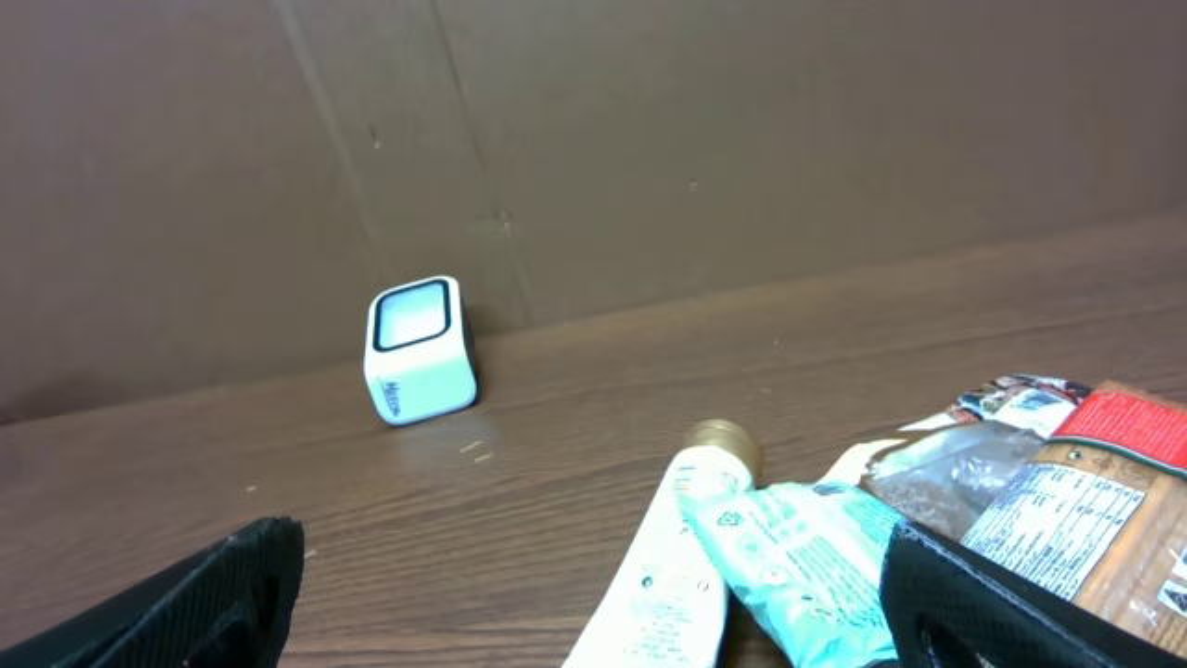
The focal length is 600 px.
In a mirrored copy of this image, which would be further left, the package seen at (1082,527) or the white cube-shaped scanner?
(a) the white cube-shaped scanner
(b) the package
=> b
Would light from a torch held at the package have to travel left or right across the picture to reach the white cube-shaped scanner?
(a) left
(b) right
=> a
